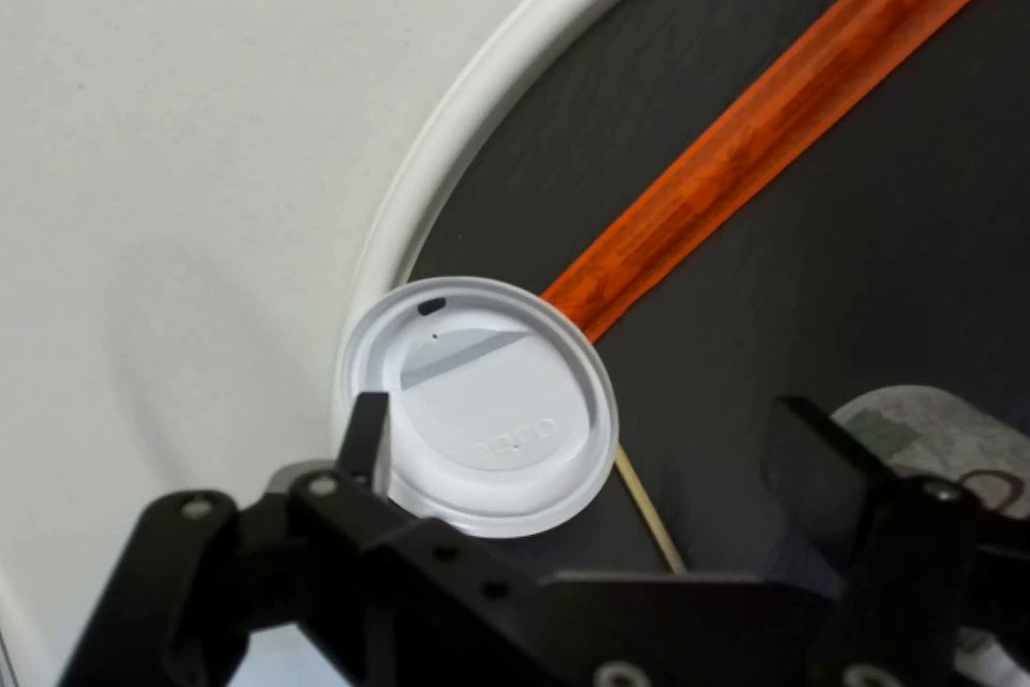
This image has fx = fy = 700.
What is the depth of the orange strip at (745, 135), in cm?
21.7
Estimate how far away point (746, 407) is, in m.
0.244
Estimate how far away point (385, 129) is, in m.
0.234
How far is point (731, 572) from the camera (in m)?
0.269
